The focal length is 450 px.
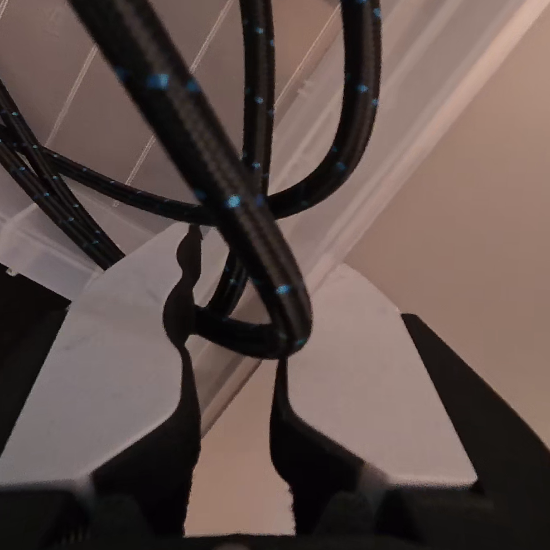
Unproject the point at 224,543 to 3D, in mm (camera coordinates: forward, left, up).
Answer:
(54, 6, -31)

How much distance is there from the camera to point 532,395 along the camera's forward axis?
0.242 meters

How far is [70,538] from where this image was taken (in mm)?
61

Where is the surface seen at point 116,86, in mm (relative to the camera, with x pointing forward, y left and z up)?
(168, 63, 74)

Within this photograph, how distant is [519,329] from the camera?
0.742 feet

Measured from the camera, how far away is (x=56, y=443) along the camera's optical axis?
0.067 m

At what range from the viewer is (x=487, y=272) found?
213 millimetres

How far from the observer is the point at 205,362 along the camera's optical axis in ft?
0.406

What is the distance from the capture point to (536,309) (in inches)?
8.77

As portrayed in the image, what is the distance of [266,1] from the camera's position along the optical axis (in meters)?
0.096

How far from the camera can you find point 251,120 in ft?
0.338
